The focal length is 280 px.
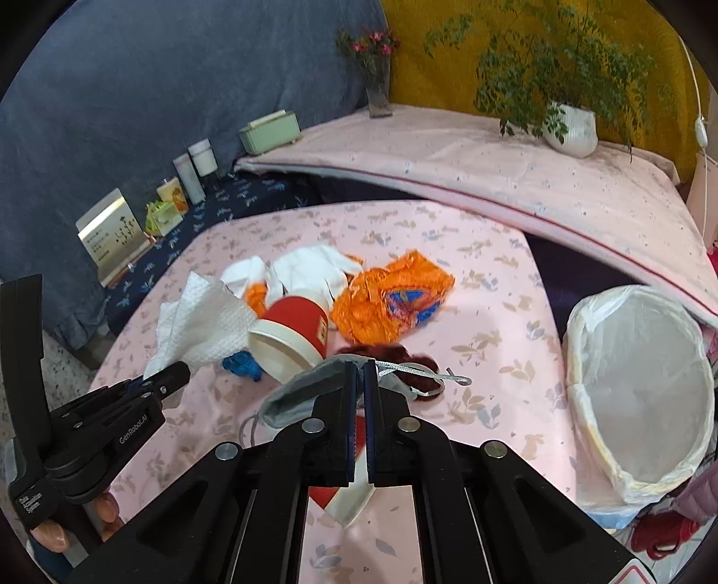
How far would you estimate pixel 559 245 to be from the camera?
36.0cm

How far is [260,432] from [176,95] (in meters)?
1.04

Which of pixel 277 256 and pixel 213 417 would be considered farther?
pixel 277 256

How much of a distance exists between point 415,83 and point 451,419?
1.24 meters

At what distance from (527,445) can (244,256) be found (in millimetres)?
472

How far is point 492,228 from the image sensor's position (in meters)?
0.38

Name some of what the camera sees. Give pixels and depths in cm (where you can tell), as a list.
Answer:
- white-lined trash bin (637, 395)
- orange wrapper (391, 301): 28.1 cm
- grey drawstring pouch (310, 393)
- blue scrap (242, 364): 27.0 cm
- flower vase (379, 97): 90.6 cm
- potted plant (570, 128): 43.0 cm

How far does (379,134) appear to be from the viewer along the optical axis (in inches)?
28.46

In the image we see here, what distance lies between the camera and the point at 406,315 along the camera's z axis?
27.4 cm

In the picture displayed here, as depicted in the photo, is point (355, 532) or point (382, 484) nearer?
point (382, 484)

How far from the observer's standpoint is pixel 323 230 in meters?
0.45

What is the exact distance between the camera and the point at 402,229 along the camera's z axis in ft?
1.34

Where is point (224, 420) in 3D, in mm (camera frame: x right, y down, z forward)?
(-139, 121, 242)

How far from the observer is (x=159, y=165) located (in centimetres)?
69.6

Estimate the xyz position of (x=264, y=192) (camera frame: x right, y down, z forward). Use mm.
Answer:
(-277, -316, 729)

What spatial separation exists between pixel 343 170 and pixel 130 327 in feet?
1.79

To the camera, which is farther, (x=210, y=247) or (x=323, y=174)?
(x=323, y=174)

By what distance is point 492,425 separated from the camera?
0.20 m
